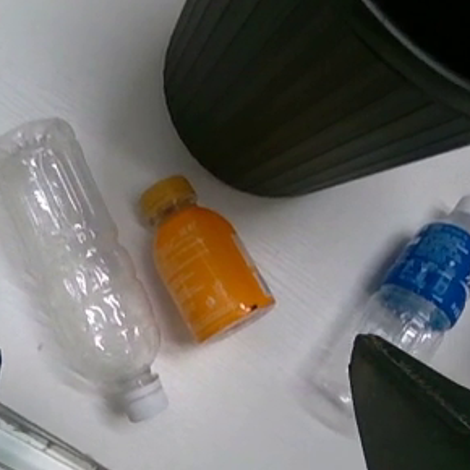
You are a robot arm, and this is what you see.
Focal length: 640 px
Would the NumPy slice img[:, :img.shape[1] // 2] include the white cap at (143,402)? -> Yes.
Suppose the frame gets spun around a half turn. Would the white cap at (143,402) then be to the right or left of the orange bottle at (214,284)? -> Right.
